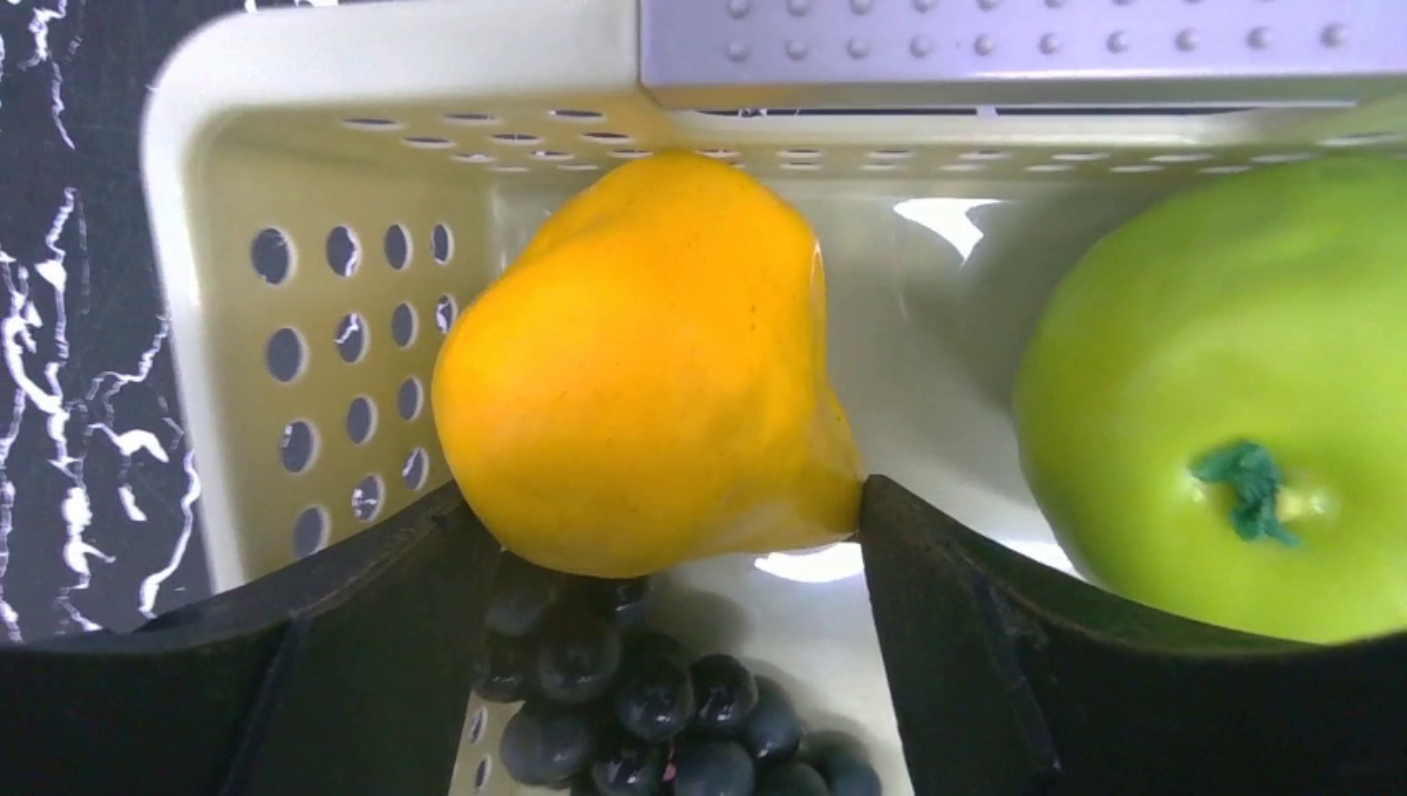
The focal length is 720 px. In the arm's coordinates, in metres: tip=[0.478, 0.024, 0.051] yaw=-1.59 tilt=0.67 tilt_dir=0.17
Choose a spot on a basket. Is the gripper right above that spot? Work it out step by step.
Basket: at (374, 133)
Spot straight below the gripper: (679, 490)
Gap right in the image ≈ -0.037 m
Gap up in the image ≈ 0.065 m
Image right, in the arm's axes = (cos(yaw), sin(yaw)) = (cos(-1.59), sin(-1.59)) = (-0.019, -1.000)
Image up, in the arm's axes = (-sin(yaw), cos(yaw)) = (1.000, -0.019)
Move = gap right · image right + gap up · image up = -0.037 · (-0.019, -1.000) + 0.065 · (1.000, -0.019) = (0.066, 0.036) m
Target = tip + move = (0.478, 0.024) + (0.066, 0.036) = (0.544, 0.060) m
Length of the move = √(0.066² + 0.036²) = 0.075 m
Lined up (within 0.02 m)? 0.075 ≥ 0.02, so no
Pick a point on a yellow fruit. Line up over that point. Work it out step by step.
Yellow fruit: at (642, 423)
Spot straight below the gripper: (679, 490)
Gap right in the image ≈ 0.002 m
Gap up in the image ≈ 0.027 m
Image right, in the arm's axes = (cos(yaw), sin(yaw)) = (cos(-1.59), sin(-1.59)) = (-0.019, -1.000)
Image up, in the arm's axes = (-sin(yaw), cos(yaw)) = (1.000, -0.019)
Move = gap right · image right + gap up · image up = 0.002 · (-0.019, -1.000) + 0.027 · (1.000, -0.019) = (0.027, -0.003) m
Target = tip + move = (0.478, 0.024) + (0.027, -0.003) = (0.505, 0.021) m
Length of the move = √(0.027² + (-0.003)²) = 0.027 m
Lined up to begin with (within 0.02 m)? 0.027 ≥ 0.02, so no
